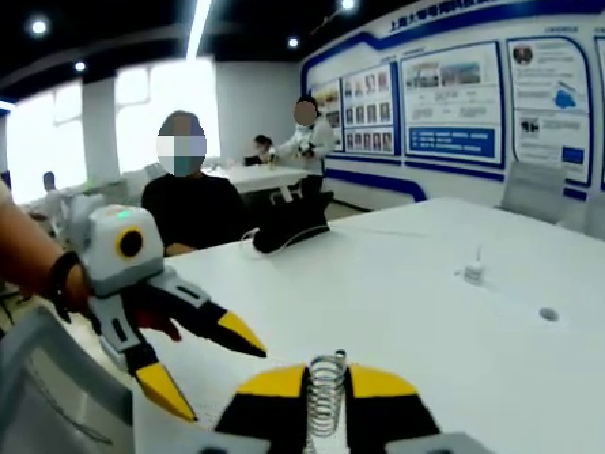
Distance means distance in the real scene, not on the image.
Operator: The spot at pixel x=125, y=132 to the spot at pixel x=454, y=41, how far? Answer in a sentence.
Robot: It's about 15.0 ft.
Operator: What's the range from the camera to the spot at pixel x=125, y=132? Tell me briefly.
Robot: Approximately 12.4 ft.
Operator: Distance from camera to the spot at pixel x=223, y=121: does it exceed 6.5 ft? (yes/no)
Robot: yes
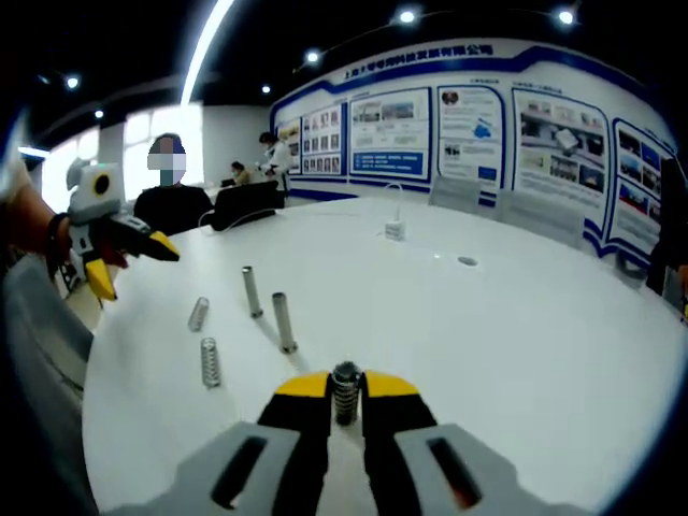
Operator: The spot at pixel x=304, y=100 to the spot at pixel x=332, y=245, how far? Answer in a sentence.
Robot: It's about 12.9 ft.
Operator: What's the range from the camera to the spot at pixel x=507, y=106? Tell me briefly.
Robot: Approximately 3.9 ft.
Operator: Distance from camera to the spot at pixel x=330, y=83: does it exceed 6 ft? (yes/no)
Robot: yes
